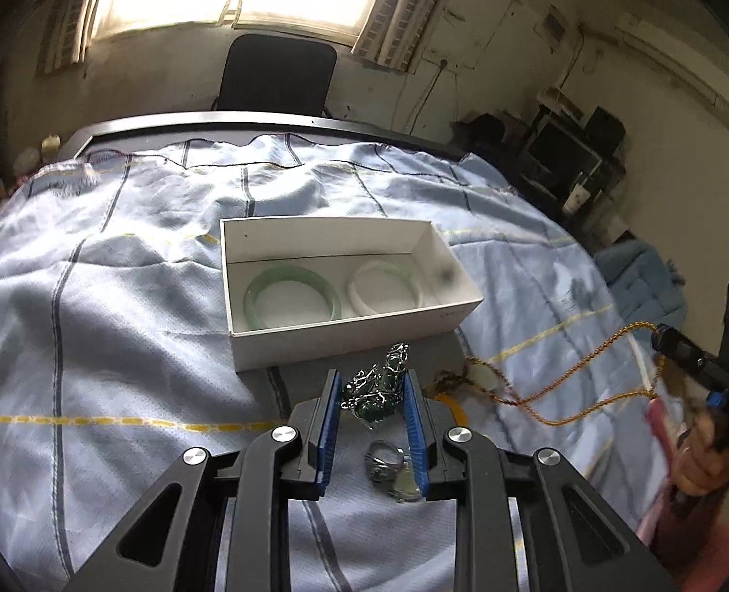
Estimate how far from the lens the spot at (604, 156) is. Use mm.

1017 mm

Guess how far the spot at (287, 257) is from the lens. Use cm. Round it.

24 cm

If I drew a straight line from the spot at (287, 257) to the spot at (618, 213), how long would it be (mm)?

1548 mm

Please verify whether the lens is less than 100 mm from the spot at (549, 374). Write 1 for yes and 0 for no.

0

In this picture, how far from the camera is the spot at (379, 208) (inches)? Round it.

14 in

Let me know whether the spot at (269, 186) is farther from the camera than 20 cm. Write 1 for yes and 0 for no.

1

